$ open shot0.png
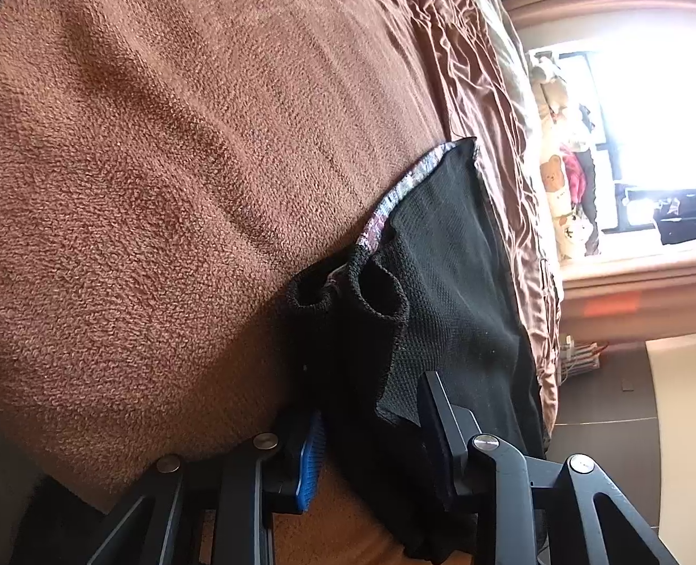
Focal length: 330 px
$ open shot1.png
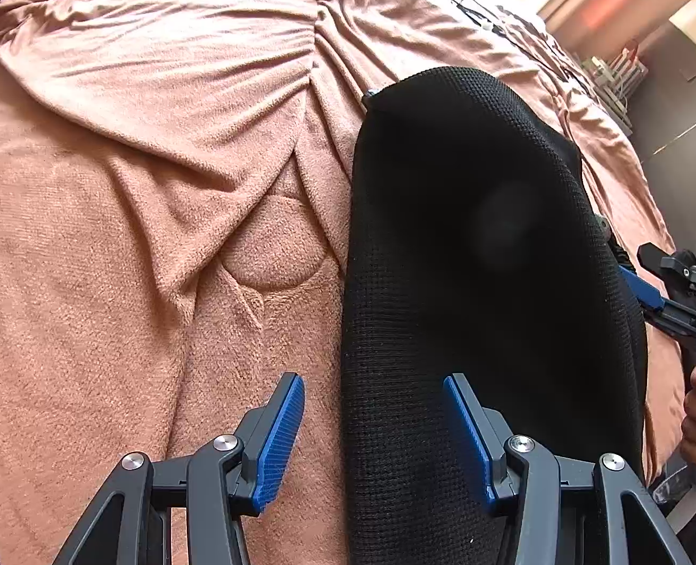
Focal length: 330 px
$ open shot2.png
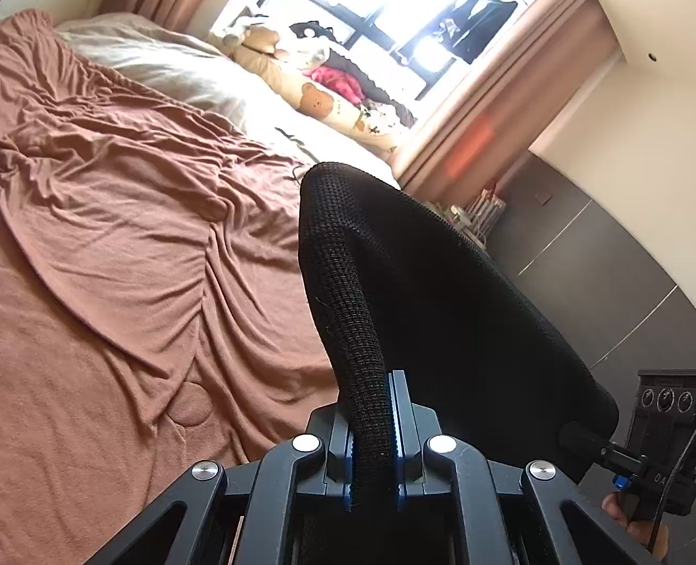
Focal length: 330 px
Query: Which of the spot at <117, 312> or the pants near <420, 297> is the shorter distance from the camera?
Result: The pants near <420, 297>
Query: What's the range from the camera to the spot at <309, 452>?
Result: 7.5 cm
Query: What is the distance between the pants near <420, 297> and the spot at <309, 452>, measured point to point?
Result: 8.5 cm
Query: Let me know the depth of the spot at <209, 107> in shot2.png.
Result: 77.8 cm
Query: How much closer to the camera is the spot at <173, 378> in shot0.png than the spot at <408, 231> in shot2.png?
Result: 7.1 cm
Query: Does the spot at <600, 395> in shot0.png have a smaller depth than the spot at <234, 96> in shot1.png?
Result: Nope
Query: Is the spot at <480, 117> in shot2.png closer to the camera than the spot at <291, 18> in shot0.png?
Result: Nope
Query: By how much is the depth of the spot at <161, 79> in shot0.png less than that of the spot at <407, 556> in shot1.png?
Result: 2.3 cm
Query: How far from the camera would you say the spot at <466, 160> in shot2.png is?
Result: 174.4 cm
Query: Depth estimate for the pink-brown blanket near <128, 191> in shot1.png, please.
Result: 13.0 cm
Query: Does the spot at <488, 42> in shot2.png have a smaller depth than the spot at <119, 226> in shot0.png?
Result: Nope
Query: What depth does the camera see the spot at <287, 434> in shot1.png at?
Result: 9.4 cm
